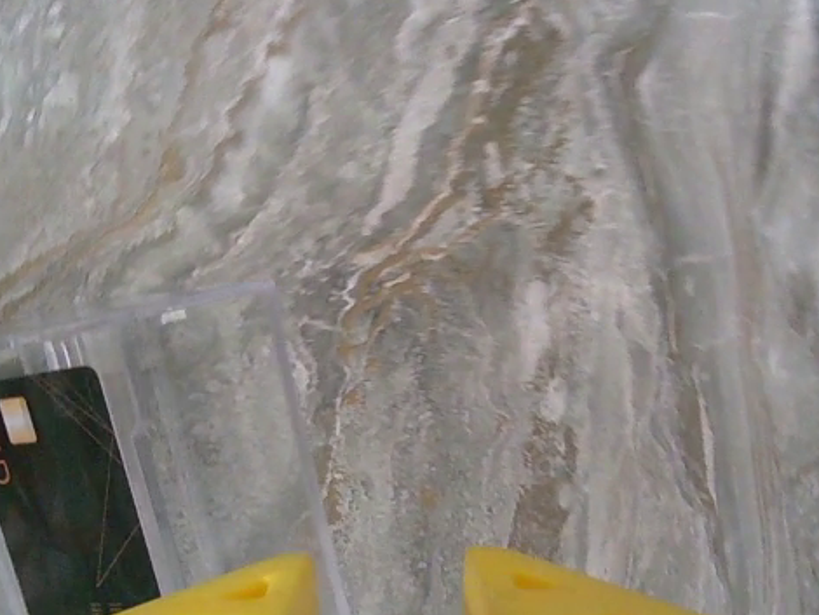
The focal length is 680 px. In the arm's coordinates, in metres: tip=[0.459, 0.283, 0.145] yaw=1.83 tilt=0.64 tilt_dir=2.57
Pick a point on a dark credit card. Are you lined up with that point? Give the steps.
Dark credit card: pixel (54, 473)
Where the gripper would land if lowered vertically: (186, 437)
Error right in the image ≈ -0.037 m
Error up in the image ≈ 0.000 m
Image right, in the arm's axes = (cos(yaw), sin(yaw)) = (cos(1.83), sin(1.83)) = (-0.256, 0.967)
Image up, in the arm's axes = (-sin(yaw), cos(yaw)) = (-0.967, -0.256)
Move = error right * image right + error up * image up = -0.037 * (-0.256, 0.967) + 0.000 * (-0.967, -0.256) = (0.009, -0.036) m
Goal = tip + move = (0.459, 0.283) + (0.009, -0.036) = (0.468, 0.247) m
Distance to move = sqrt(0.009^2 + (-0.036)^2) = 0.037 m
Lined up (within 0.02 m)? 0.037 >= 0.02, so no
